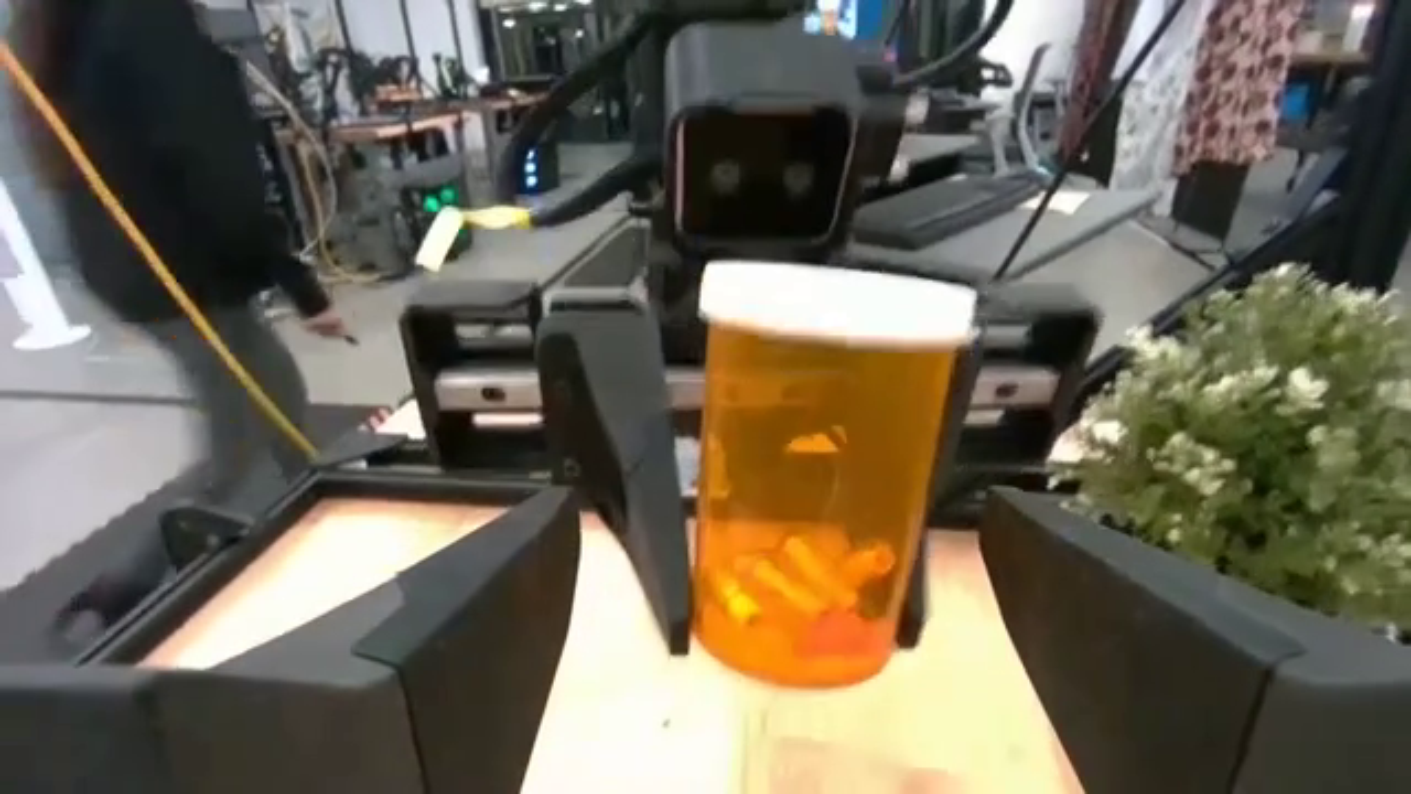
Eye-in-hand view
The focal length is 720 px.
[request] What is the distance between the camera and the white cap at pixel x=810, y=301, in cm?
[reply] ~10.4 cm.
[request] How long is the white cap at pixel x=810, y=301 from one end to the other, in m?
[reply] ~0.042 m.
